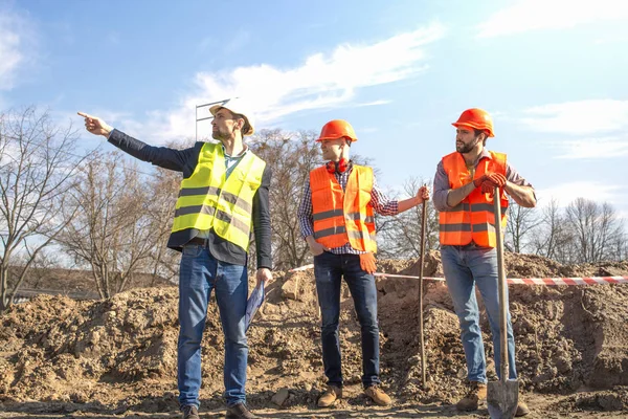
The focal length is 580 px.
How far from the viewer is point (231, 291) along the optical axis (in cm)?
442

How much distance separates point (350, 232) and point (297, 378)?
7.12 ft

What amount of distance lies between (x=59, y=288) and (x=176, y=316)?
75.4ft

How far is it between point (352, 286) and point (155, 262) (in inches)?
762

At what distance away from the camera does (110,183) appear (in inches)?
766

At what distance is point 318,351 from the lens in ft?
23.0

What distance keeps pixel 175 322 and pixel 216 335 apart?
0.63m

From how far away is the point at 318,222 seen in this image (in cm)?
527

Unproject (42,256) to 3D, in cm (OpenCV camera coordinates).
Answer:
(-1084, 186, 2328)

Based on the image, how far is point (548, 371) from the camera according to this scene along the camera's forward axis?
19.9ft

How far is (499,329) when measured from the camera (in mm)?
4395

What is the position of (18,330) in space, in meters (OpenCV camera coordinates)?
(-4.34, 1.77, 8.56)

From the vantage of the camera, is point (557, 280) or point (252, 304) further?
point (557, 280)

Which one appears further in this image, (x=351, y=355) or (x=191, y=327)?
(x=351, y=355)

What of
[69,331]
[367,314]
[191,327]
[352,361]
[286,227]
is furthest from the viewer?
[286,227]

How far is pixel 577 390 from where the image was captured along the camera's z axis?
5.85 m

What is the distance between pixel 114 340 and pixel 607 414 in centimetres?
565

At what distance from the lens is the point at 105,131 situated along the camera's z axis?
4273 millimetres

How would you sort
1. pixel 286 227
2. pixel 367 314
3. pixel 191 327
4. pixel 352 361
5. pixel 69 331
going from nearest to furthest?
pixel 191 327 → pixel 367 314 → pixel 352 361 → pixel 69 331 → pixel 286 227

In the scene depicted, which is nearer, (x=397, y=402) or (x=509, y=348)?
(x=509, y=348)

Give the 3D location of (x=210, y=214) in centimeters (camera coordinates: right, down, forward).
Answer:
(-77, 4, 438)

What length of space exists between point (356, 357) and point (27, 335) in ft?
16.1

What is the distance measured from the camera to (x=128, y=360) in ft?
23.4
